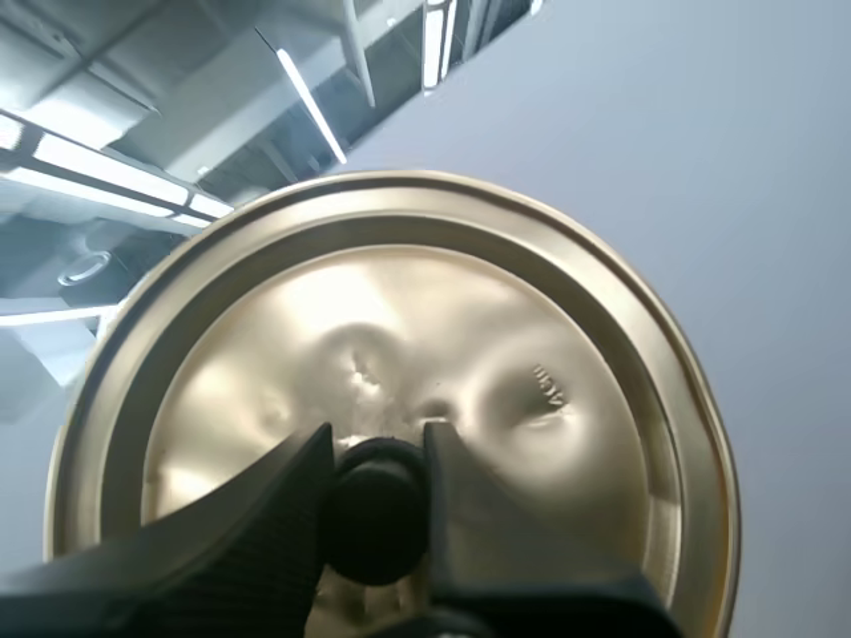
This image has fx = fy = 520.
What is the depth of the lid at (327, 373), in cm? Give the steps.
Real size ~ 17.0 cm
Opposite edges: (101, 345), (720, 424)
Apparent size = sqrt((720 - 101)**2 + (424 - 345)**2) = 624 px
Depth = focal length * real size / apparent size = 520 * 17.0 / 624 = 14.2 cm
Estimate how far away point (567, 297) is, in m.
0.149
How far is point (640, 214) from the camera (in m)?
0.304
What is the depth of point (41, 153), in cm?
98.2
